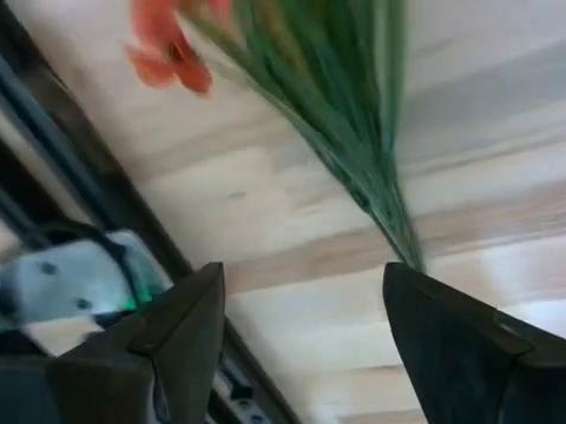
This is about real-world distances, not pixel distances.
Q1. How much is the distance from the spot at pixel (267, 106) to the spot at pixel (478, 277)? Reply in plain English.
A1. The direct distance between the spot at pixel (267, 106) and the spot at pixel (478, 277) works out to 14.4 centimetres.

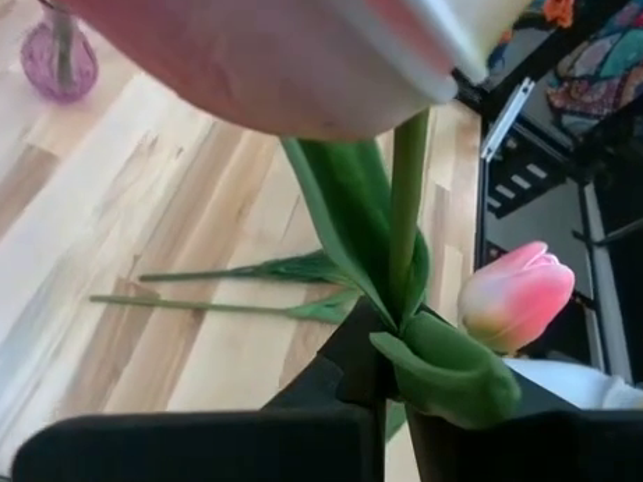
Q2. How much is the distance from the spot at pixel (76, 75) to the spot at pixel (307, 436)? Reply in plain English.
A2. The direct distance between the spot at pixel (76, 75) and the spot at pixel (307, 436) works out to 48.5 centimetres.

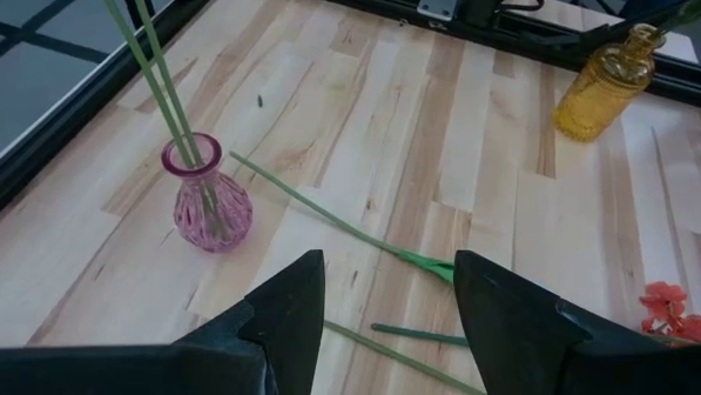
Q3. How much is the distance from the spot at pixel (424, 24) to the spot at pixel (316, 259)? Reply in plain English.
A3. The direct distance between the spot at pixel (424, 24) and the spot at pixel (316, 259) works out to 53.2 centimetres.

